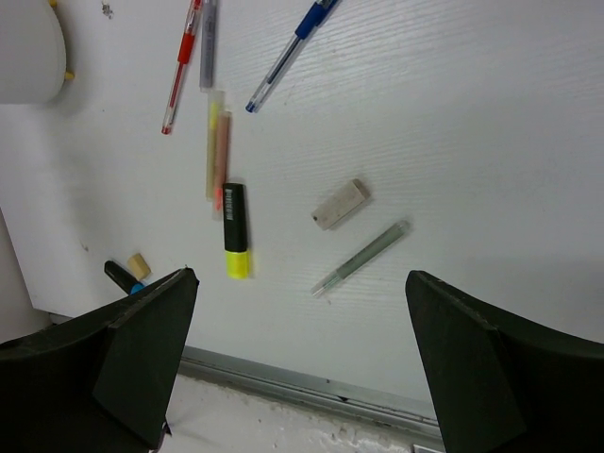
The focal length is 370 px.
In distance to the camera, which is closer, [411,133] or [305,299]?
[411,133]

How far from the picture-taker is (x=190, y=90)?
0.394 m

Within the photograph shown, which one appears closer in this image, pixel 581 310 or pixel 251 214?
pixel 581 310

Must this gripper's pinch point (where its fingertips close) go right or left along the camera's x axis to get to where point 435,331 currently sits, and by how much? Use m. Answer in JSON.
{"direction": "right", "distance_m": 0.043}

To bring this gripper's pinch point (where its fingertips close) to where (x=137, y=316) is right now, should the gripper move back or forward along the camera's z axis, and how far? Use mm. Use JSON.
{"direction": "back", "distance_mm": 51}

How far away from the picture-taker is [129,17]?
413 mm

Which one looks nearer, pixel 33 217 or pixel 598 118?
pixel 598 118

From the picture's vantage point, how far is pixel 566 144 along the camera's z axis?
9.36 inches

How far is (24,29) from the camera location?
1.377 ft

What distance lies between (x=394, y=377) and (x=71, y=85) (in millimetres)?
546

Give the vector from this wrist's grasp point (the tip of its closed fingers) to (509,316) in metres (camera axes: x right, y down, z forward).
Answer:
(0.052, 0.002, -0.057)

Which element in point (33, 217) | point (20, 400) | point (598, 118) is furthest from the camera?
point (33, 217)

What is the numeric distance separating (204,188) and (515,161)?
30.5 centimetres

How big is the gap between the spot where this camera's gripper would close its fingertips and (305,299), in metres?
0.243

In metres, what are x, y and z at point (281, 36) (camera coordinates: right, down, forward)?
(-0.015, -0.165, 0.323)

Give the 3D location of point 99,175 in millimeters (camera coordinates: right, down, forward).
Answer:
(-282, -71, 523)

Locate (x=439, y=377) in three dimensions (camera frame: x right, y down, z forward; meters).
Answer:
(0.043, 0.047, 0.112)

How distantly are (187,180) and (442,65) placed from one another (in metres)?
0.293

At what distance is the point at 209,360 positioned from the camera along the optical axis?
20.02 inches

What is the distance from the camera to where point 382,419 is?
39.3cm

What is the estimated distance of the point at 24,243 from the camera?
2.370 feet

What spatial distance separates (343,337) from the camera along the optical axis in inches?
14.66

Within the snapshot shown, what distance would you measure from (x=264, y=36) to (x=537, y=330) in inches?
12.82

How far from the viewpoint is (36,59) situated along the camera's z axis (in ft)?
1.443

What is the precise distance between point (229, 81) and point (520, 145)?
10.28 inches

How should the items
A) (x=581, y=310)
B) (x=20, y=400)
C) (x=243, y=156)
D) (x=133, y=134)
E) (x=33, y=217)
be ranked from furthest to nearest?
(x=33, y=217) > (x=133, y=134) > (x=243, y=156) > (x=581, y=310) > (x=20, y=400)

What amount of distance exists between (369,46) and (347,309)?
0.232 m
